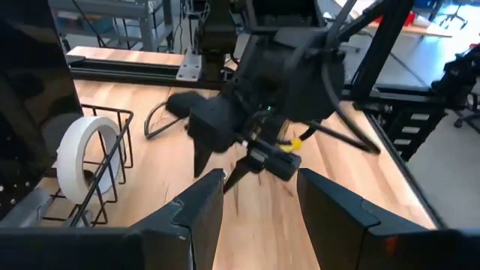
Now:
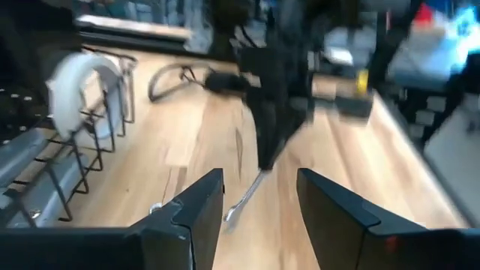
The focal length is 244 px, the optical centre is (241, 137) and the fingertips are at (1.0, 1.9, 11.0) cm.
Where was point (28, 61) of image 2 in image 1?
[37, 139]
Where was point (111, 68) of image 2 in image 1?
[111, 126]
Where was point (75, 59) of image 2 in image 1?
[77, 125]
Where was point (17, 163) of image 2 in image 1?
[28, 226]
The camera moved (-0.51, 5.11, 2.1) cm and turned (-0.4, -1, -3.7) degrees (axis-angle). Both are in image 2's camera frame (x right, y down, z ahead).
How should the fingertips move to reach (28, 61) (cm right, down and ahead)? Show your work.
Same point in image 1: (37, 139)
Lens distortion: small
Corrected for the turn = (37, 139) rotated by (0.4, 1, 3.7) degrees = (44, 124)
Shift in y = 124 - 61 = 63 px
Pixels from centre = 124 - 137 = -13 px
Depth = (focal length * move down - pixels from centre * move ahead) / shift = (244 * 5.11 - (-13) * 2.1) / 63 = (1246.84 - (-27.3)) / 63 = 1274.14 / 63 = 20.2 cm
Right of the camera ≈ -18.0 cm
Down from the camera ≈ -6.4 cm
From the fingertips = (right, down, depth) - fingertips = (-18.0, -6.4, 20.2) - (1.0, 1.9, 11.0) = (-19.0, -8.3, 9.2) cm
Between the fingers? no
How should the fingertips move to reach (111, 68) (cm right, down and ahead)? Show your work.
Same point in image 1: (111, 126)
Lens distortion: small
Corrected for the turn = (111, 126) rotated by (0.4, 1, 3.7) degrees = (117, 116)
Shift in y = 116 - 68 = 48 px
Pixels from centre = 116 - 137 = -21 px
Depth = (focal length * move down - pixels from centre * move ahead) / shift = (244 * 5.11 - (-21) * 2.1) / 48 = (1246.84 - (-44.1)) / 48 = 1290.94 / 48 = 26.9 cm
Right of the camera ≈ -14.6 cm
Down from the camera ≈ -7.7 cm
From the fingertips = (right, down, depth) - fingertips = (-14.6, -7.7, 26.9) - (1.0, 1.9, 11.0) = (-15.6, -9.6, 15.9) cm
Between the fingers? no
